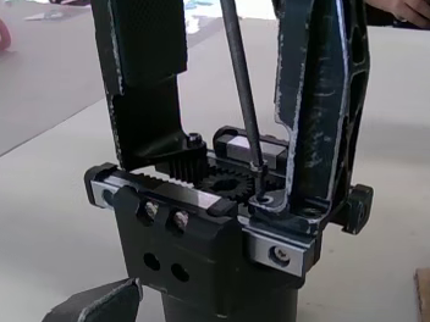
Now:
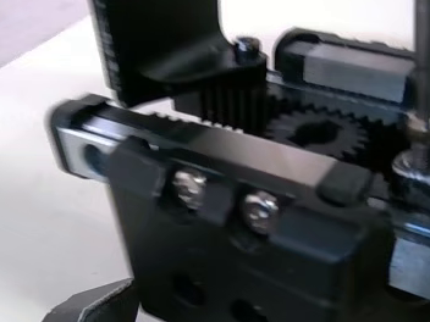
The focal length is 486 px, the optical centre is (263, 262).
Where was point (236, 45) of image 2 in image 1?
[188, 137]
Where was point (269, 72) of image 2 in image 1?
[209, 151]
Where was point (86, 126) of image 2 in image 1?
[104, 180]
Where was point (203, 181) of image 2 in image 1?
[157, 206]
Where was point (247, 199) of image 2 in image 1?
[176, 214]
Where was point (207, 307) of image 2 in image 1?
[161, 273]
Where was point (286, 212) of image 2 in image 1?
[194, 222]
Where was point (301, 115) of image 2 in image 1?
[220, 175]
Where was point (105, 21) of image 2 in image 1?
[115, 130]
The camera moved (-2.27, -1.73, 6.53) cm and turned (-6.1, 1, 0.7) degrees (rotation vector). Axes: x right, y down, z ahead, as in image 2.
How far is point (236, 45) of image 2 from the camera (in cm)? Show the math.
In image 1: (188, 137)
Lens distortion: small
Corrected for the turn = (188, 137) rotated by (6.1, -1, -0.7) degrees = (175, 81)
Shift in x = 175 - 236 = -61 px
Pixels from centre = 175 - 263 = -88 px
Depth = (focal length · move right - pixels from centre · move ahead) / shift = (486 · (-2.27) - (-88) · 6.53) / (-61) = (-1103.22 - (-574.64)) / (-61) = -528.58 / (-61) = 8.7 cm
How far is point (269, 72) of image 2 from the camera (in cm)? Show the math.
In image 1: (209, 151)
Lens distortion: small
Corrected for the turn = (209, 151) rotated by (6.1, -1, -0.7) degrees = (197, 95)
Shift in x = 197 - 269 = -72 px
Pixels from centre = 197 - 263 = -66 px
Depth = (focal length · move right - pixels from centre · move ahead) / shift = (486 · (-2.27) - (-66) · 6.53) / (-72) = (-1103.22 - (-430.98)) / (-72) = -672.24 / (-72) = 9.3 cm
